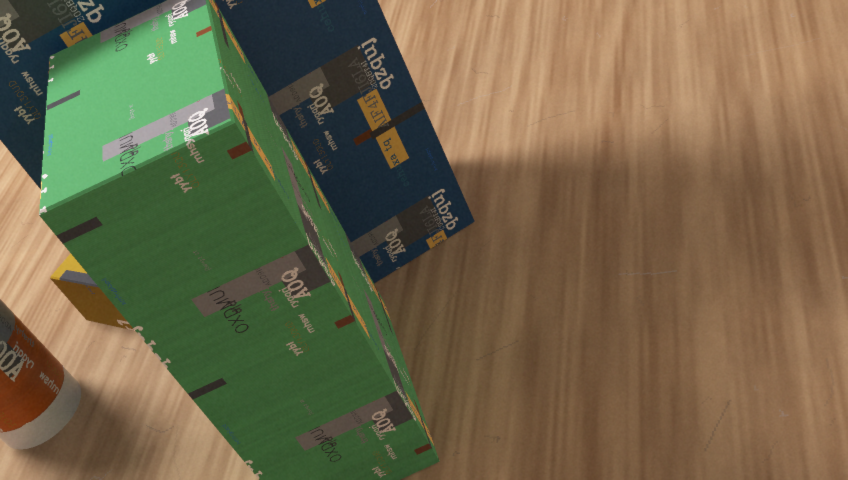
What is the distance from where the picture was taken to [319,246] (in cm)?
34.2

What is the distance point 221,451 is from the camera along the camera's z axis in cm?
44.6

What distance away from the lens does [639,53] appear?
0.545 m

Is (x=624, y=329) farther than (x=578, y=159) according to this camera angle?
No

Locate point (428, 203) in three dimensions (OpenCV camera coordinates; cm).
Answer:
(0.2, -1.7, 47.6)

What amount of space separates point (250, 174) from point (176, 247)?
0.110 feet

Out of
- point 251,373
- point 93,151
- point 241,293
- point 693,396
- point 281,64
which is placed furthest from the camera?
point 281,64

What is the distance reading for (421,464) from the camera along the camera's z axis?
399mm

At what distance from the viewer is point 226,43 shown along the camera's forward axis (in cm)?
34.6

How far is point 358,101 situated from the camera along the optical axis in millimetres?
432

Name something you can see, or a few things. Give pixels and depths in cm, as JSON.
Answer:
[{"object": "box", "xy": [225, 249], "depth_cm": 31.2}]

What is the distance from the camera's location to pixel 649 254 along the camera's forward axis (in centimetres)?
44.0

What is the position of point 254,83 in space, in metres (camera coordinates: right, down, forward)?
(-0.062, -0.058, 0.371)

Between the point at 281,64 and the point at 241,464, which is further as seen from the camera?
the point at 241,464

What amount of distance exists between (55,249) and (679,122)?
0.371 metres

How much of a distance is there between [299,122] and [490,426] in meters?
0.149

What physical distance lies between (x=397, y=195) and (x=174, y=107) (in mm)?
175

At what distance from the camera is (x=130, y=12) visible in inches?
14.65
